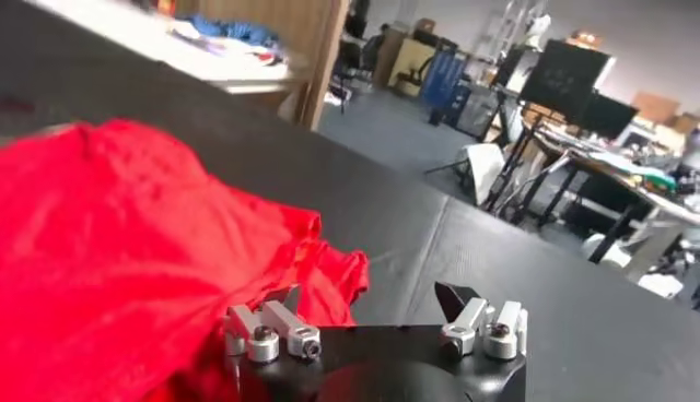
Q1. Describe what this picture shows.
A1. A gripper with two metal fingers is over a dark surface beside a crumpled piece of red fabric, with a cluttered room behind.

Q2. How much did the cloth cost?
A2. The photo can't tell us what the cloth cost.

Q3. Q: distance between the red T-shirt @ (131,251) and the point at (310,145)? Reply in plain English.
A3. That's roughly 35.0 centimeters.

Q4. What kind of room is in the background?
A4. It looks like a cluttered workshop or office with desks, monitors and boxes.

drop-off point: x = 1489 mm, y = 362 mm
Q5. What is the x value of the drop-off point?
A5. 1489 mm

